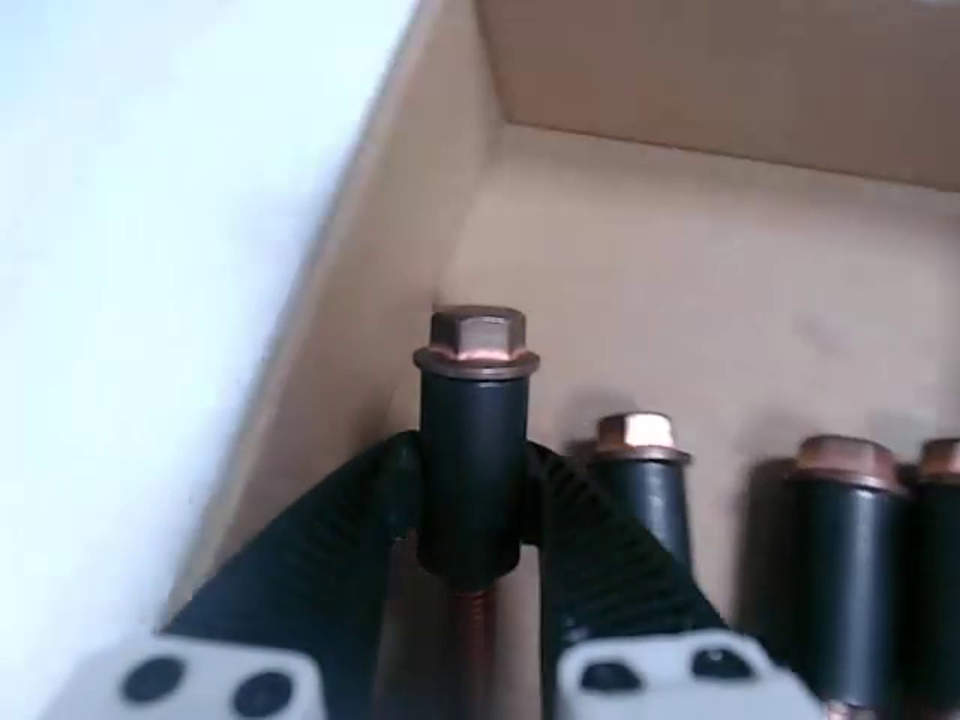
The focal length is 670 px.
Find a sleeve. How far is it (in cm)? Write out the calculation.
Location: (468, 452)
Edges: (477, 306), (477, 591)
Size in the image = 591 - 306 = 285 px
Real size: about 5.1 cm
Depth = focal length * real size / size in the image = 670 * 5.1 / 285 = 12.0 cm
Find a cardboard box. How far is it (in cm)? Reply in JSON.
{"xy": [720, 90], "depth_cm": 14.9}
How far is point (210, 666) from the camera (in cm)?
7.5
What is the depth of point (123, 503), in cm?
16.5
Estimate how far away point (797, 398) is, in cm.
14.7
